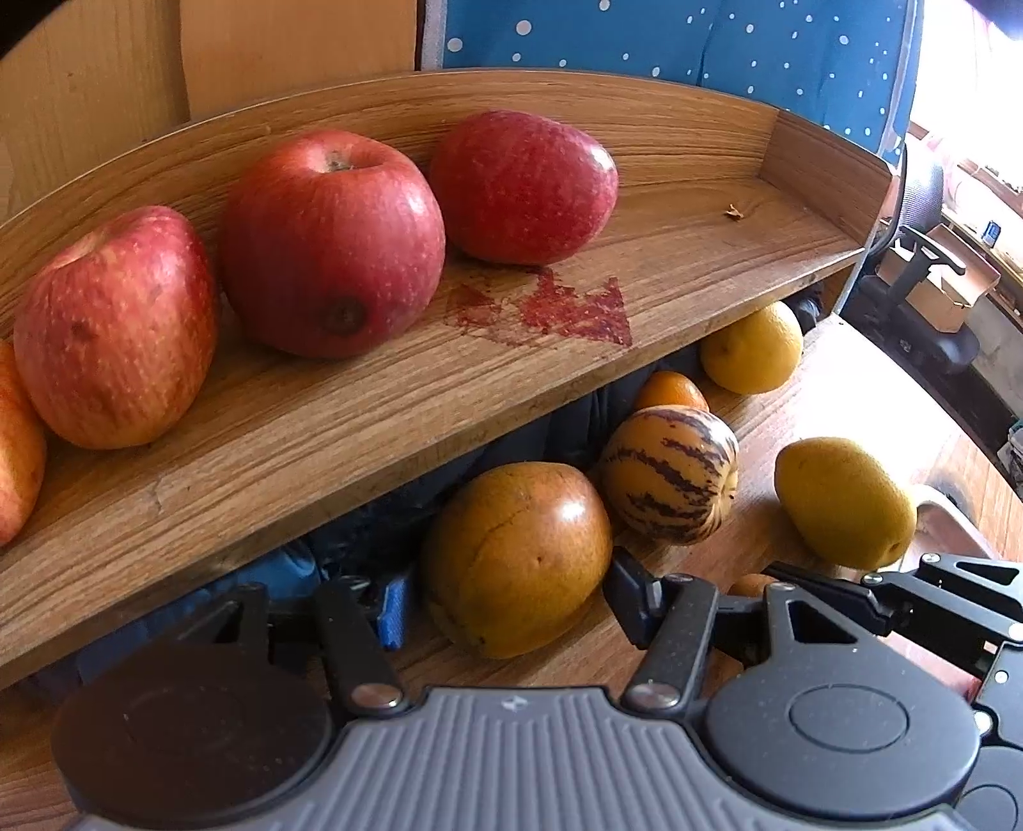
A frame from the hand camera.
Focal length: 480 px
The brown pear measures 0.048 meters across.
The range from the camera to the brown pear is 0.122 meters.
